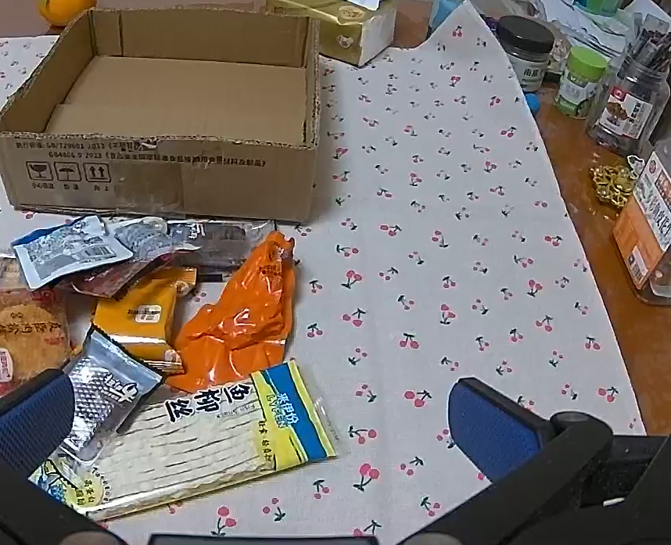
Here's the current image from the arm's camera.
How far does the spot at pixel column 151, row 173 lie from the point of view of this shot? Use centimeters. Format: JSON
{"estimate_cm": 41.1}
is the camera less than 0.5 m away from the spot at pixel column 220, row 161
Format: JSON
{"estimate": true}
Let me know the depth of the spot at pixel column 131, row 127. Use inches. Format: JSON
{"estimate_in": 19.7}
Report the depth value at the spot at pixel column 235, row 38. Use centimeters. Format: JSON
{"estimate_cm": 58.0}
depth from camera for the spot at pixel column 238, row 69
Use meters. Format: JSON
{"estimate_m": 0.590}
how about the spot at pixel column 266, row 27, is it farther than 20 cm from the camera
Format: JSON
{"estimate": true}
